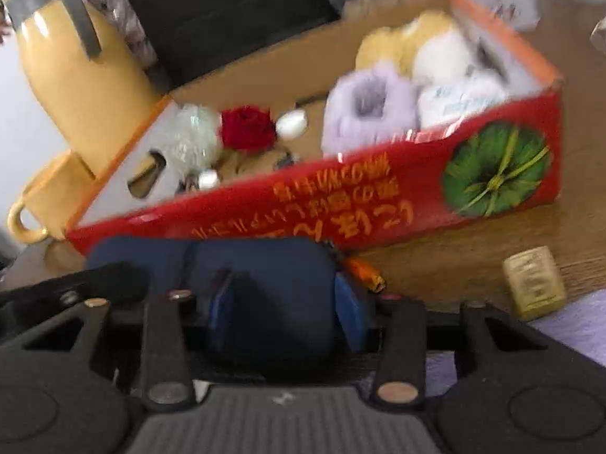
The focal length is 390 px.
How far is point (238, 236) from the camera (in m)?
0.220
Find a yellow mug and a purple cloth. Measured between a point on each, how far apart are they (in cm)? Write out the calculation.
Yellow mug: at (63, 182), depth ≈ 41.7 cm
Purple cloth: at (372, 107), depth ≈ 24.1 cm
Offset in the image plane ≈ 32.6 cm
Depth offset = 41.7 - 24.1 = 17.6 cm
Total distance = √(offset in the image plane² + depth offset²) = √(32.6² + 17.6²) = 37.0 cm
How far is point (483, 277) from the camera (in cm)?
16.8
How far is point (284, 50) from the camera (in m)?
0.378
